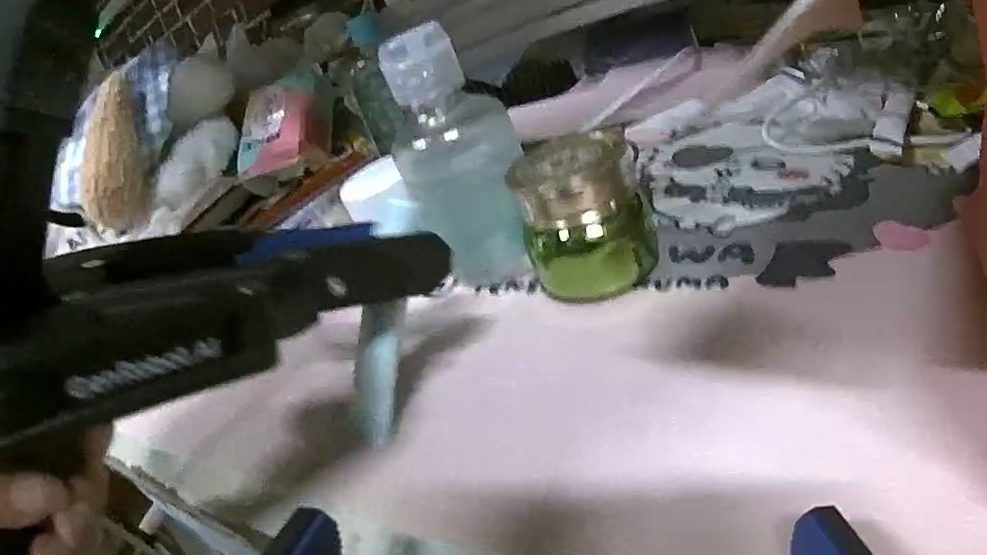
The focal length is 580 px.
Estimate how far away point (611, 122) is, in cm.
31.3
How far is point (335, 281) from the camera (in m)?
0.14
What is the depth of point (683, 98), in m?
0.29
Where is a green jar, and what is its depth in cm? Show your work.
Location: (593, 248)
Endpoints: (557, 138), (609, 297)
Span in pixels = √((609 - 557)² + (297 - 138)²) = 167 px
Actual span ≈ 6.1 cm
Distance from the camera = focal length × actual span / span in pixels = 580 × 6.1 / 167 = 21.2 cm
